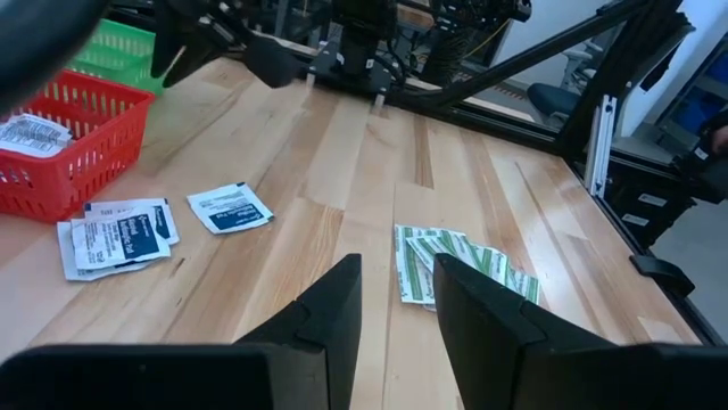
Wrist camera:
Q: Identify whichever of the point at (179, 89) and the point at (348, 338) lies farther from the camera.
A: The point at (179, 89)
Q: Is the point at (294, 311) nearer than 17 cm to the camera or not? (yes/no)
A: Yes
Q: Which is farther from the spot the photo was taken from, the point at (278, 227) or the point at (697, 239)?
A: The point at (697, 239)
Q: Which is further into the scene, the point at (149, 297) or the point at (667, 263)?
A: The point at (667, 263)
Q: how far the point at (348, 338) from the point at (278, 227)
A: 22 cm
